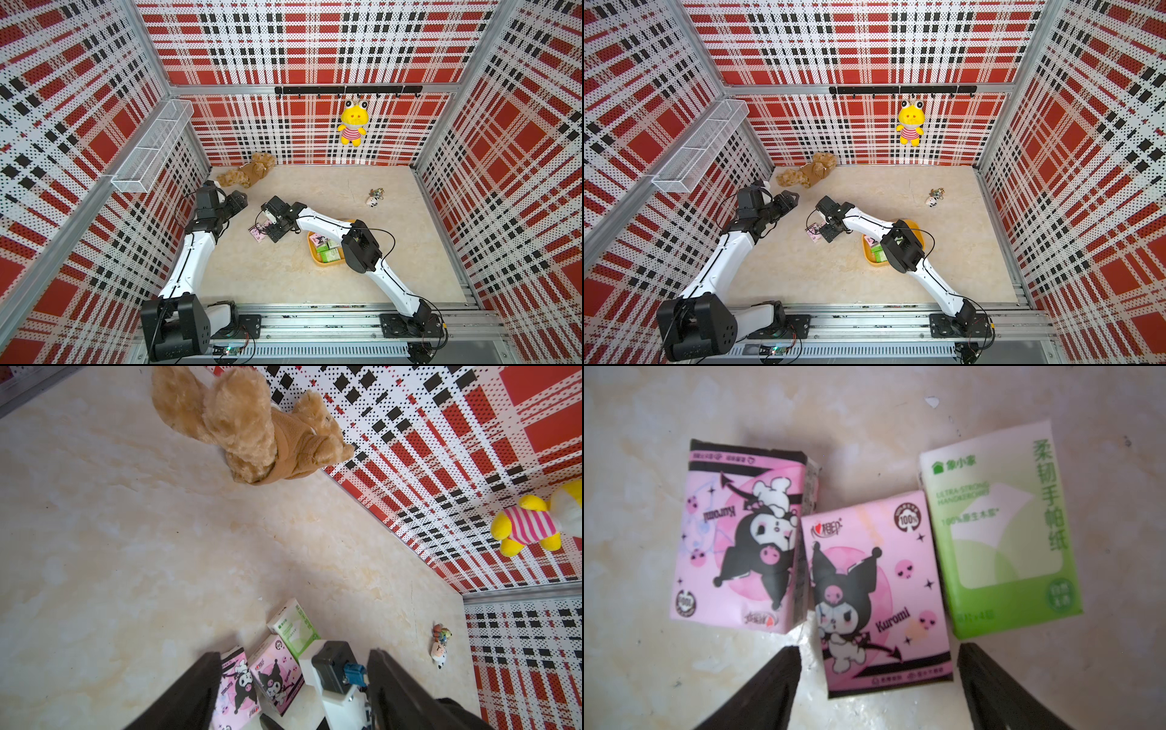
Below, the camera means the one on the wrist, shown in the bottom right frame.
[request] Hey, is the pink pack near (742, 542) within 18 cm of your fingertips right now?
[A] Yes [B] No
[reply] [A]
